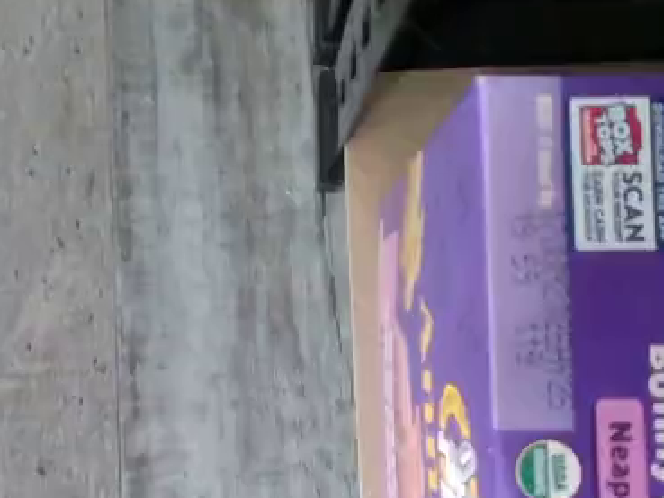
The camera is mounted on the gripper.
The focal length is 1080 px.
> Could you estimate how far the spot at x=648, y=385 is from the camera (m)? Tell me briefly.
The distance between the lens and the spot at x=648, y=385 is 0.172 meters.
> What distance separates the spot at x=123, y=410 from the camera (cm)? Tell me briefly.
The camera is separated from the spot at x=123, y=410 by 43.4 centimeters.
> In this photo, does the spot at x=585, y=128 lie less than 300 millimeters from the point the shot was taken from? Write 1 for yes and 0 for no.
1
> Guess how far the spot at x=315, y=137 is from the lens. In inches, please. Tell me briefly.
From the lens, the spot at x=315, y=137 is about 17.8 inches away.
